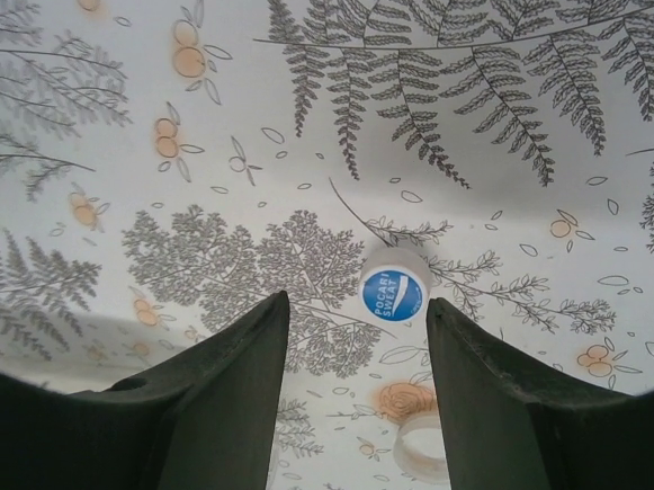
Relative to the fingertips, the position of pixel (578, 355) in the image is lower.
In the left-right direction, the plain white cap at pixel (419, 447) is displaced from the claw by 3.2 centimeters right.
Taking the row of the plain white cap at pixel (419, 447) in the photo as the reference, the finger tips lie above it.
